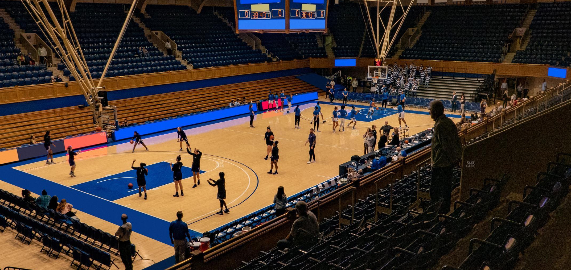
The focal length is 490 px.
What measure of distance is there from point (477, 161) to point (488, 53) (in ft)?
107

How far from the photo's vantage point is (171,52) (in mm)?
35192

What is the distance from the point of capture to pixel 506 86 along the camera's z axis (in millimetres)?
36974

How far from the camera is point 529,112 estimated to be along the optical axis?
1597cm

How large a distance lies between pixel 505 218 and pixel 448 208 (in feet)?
5.11

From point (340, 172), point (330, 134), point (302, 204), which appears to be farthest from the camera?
point (330, 134)

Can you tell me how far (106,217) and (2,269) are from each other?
13.4 feet

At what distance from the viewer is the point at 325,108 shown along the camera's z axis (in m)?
36.0

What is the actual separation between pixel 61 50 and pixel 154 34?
1808cm

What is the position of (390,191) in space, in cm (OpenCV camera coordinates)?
(225, 123, 1060)

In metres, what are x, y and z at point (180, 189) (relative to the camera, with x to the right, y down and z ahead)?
(-3.62, 1.88, 16.97)

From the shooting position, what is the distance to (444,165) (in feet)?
23.8

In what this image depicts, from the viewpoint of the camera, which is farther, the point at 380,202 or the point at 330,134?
the point at 330,134

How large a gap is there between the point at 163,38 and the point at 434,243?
107 ft

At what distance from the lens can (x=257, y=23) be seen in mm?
27797

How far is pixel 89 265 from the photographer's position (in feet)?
37.0

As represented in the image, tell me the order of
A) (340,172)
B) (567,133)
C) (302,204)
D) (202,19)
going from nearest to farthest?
(302,204), (567,133), (340,172), (202,19)

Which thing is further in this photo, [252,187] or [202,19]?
[202,19]

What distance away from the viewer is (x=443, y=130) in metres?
7.09

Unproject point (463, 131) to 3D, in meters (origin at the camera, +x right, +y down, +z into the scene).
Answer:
(5.43, -0.12, 15.02)

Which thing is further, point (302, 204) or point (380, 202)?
point (380, 202)

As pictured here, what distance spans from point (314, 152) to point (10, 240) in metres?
12.8

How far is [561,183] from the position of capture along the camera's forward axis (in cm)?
740
